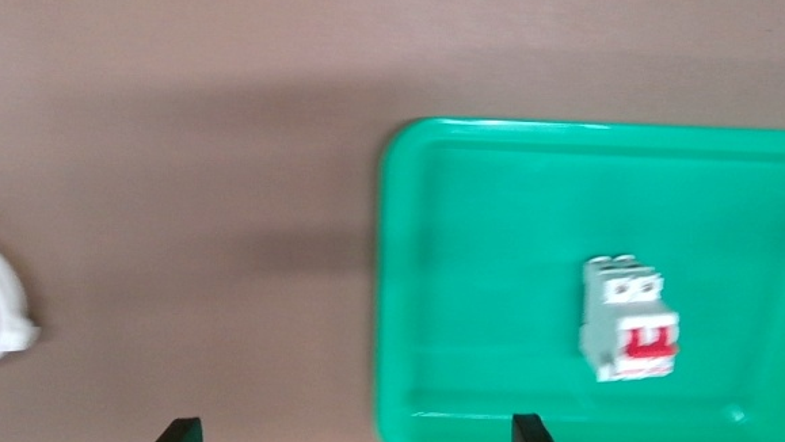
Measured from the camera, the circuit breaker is 32.9 centimeters away.
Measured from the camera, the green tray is 39.8 centimeters away.
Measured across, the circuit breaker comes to 6.6 centimeters.
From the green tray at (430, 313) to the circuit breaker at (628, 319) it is 13.8 centimeters.
